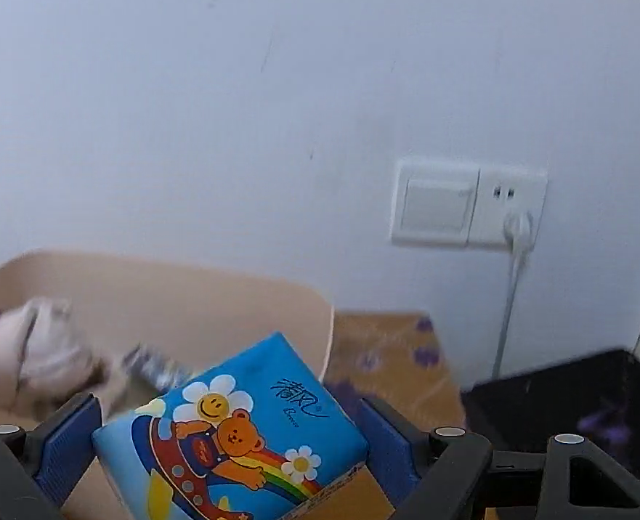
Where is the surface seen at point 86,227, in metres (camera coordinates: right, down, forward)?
(-0.245, -0.036, 0.537)

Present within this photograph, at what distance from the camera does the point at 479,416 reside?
1.818 feet

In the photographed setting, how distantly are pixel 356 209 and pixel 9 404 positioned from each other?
0.377 m

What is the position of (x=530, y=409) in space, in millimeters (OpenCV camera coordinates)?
(241, 161, 562)

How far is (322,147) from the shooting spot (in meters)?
0.523

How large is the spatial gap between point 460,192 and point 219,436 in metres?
0.478

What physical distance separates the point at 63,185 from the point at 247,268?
0.702 feet

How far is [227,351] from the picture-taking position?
1.513 feet

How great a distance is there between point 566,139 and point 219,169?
37.0 centimetres

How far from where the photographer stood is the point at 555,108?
52.0 cm

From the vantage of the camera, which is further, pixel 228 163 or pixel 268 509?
pixel 228 163

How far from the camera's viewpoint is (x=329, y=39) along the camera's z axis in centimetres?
47.5

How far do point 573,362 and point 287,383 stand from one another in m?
0.619

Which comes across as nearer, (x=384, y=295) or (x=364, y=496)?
(x=364, y=496)

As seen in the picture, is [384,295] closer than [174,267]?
No

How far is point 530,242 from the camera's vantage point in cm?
55.1

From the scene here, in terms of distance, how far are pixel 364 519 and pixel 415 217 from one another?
0.309 m

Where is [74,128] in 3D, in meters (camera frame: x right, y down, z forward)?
(-0.239, -0.134, 0.489)

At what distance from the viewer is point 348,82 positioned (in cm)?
49.6

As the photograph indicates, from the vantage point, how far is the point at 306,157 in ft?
1.726

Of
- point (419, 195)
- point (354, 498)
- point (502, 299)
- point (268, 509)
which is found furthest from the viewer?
point (502, 299)

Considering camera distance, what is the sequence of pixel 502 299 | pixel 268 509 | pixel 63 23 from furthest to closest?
pixel 502 299 → pixel 63 23 → pixel 268 509

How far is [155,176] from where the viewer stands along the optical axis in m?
0.521
